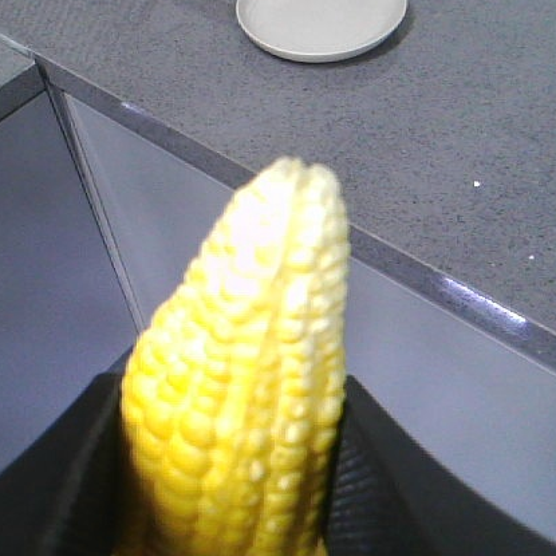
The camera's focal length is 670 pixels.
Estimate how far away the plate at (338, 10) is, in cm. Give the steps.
Real size ≈ 19.4 cm
Opposite edges: (236, 10), (405, 10)
Size in the image = 405 - 236 = 169 px
Depth = focal length · real size / size in the image = 670 · 19.4 / 169 = 76.9 cm
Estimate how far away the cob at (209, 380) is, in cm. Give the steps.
Real size ≈ 3.4 cm
Opposite edges: (126, 372), (343, 394)
Size in the image = √((343 - 126)² + (394 - 372)²) = 218 px
Depth = focal length · real size / size in the image = 670 · 3.4 / 218 = 10.4 cm
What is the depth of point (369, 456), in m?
0.090
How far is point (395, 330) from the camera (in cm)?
67.1
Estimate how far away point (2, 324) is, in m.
1.000
